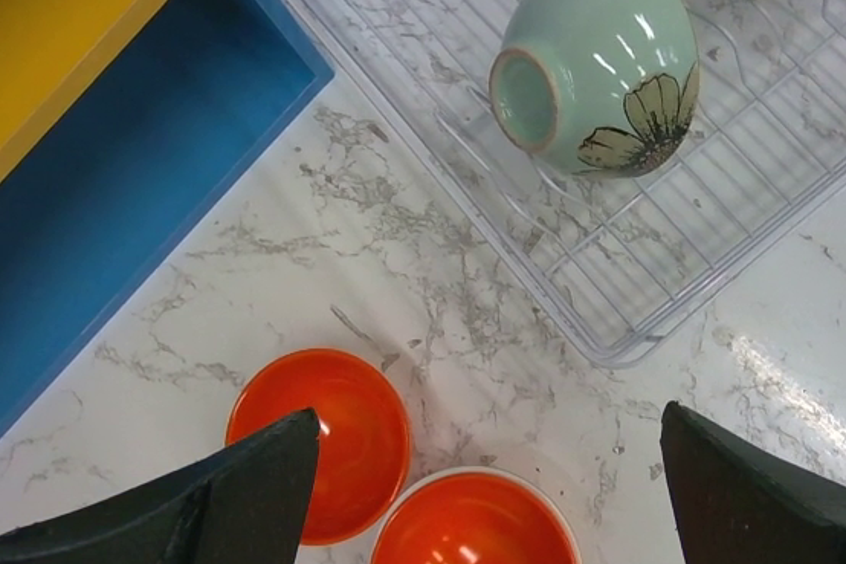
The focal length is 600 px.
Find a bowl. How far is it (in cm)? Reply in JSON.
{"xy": [365, 434], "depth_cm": 37.3}
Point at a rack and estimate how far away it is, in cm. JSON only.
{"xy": [823, 74], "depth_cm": 37.9}
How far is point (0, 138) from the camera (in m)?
0.298
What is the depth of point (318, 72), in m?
0.421
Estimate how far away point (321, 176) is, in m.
0.425
